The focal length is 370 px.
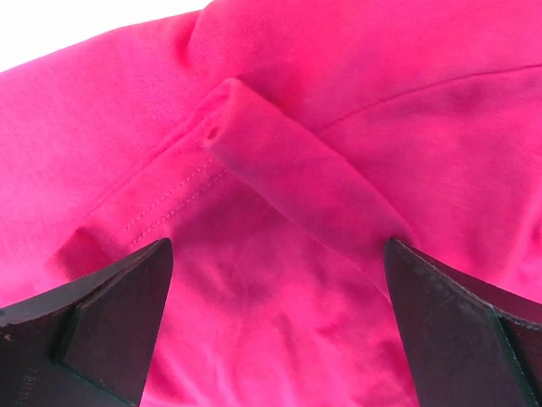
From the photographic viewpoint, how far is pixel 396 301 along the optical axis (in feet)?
0.435

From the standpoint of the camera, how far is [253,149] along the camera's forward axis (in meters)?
0.129

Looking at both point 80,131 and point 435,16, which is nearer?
point 435,16

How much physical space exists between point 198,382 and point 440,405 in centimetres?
11.4

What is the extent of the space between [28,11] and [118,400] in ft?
0.436

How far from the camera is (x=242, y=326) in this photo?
0.538ft

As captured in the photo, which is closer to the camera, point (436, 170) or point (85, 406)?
point (85, 406)

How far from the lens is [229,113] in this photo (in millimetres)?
126

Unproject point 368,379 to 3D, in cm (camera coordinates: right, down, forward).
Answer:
(4.4, 8.0, 16.4)

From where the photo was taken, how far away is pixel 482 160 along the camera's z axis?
0.133 meters

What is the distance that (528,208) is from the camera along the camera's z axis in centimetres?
13.4

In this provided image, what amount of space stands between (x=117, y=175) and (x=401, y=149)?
0.113m

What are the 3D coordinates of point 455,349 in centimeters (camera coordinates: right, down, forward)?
(4.5, 3.6, 8.8)

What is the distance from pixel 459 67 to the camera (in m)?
0.118

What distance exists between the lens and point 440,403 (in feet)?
0.317

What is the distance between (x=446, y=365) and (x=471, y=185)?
7.2 cm

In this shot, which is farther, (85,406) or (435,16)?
(435,16)

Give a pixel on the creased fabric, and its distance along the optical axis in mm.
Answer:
(283, 283), 157 mm
